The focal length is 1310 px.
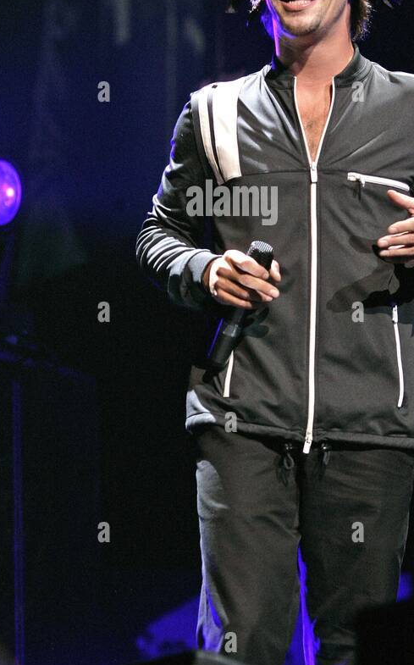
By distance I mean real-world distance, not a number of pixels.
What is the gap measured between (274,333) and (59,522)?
1113 mm

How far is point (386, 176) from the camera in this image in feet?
10.5

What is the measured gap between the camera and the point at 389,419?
310cm

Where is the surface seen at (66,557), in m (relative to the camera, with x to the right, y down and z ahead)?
(-0.41, 0.66, 3.90)

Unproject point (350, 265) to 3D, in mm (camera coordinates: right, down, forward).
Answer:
(344, -161, 3143)

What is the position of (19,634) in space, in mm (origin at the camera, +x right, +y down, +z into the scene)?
(-539, 866, 3857)

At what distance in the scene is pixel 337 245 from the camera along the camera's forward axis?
3.15 metres

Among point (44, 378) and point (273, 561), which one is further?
point (44, 378)

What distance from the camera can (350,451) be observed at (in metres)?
3.12

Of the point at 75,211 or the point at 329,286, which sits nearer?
the point at 329,286

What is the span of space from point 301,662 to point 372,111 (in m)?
1.72

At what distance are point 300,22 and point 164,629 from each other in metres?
1.84

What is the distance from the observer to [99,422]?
3.95 m

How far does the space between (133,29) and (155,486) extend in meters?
1.37

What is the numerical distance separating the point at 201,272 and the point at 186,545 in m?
1.18

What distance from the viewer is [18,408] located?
152 inches

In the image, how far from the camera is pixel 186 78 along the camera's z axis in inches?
153

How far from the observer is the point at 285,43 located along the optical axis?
3279 mm

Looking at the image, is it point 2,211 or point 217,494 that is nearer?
point 217,494

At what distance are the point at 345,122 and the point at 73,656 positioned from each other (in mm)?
1786

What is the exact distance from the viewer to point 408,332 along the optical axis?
318cm
